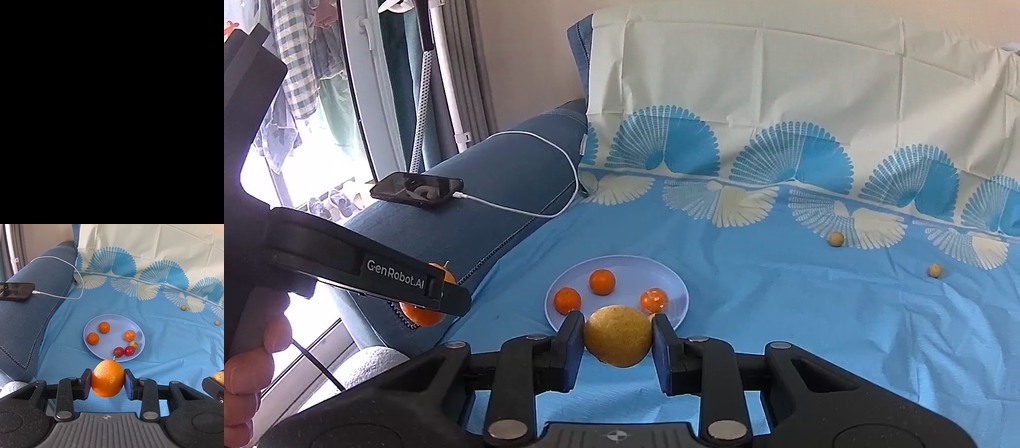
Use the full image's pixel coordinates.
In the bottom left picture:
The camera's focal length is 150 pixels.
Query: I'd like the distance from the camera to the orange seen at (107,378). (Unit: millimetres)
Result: 125 millimetres, roughly.
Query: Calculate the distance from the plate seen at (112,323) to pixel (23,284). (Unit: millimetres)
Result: Estimated: 323 millimetres.
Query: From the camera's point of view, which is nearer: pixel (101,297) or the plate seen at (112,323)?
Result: the plate seen at (112,323)
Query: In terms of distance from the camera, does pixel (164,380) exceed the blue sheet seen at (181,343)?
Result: No
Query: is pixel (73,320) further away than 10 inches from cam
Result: Yes
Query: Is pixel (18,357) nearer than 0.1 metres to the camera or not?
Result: No
